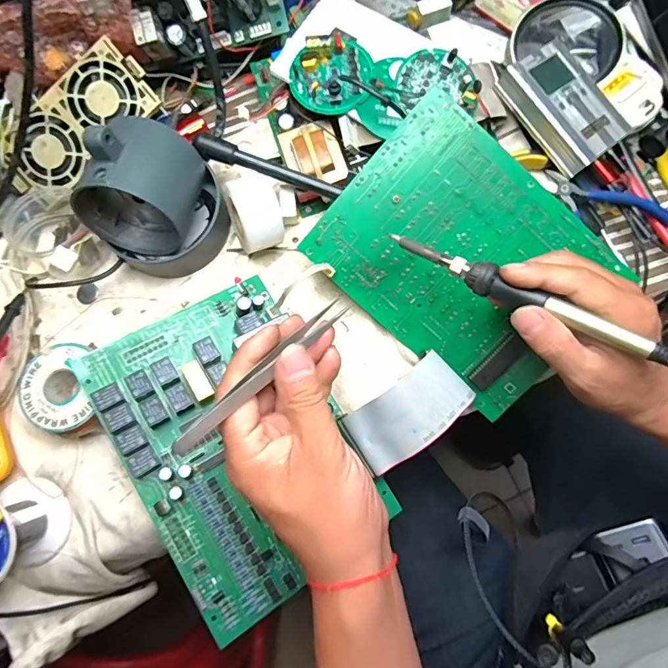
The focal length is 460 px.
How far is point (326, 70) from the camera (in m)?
0.371
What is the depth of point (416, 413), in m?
0.333
